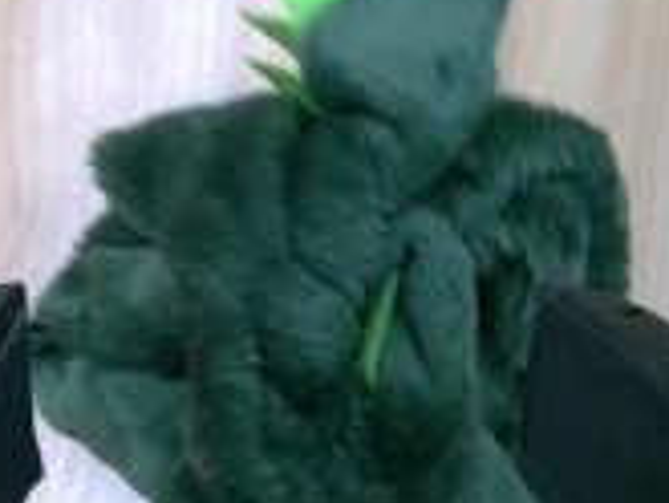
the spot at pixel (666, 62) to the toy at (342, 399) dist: 16.0 cm
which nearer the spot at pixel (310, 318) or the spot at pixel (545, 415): the spot at pixel (545, 415)
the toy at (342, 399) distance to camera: 11.4 cm
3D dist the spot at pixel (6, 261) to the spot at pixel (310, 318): 11.7 cm
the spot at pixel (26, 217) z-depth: 21.5 cm
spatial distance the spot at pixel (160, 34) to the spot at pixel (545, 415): 16.3 cm
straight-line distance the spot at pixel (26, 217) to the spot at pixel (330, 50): 11.8 cm
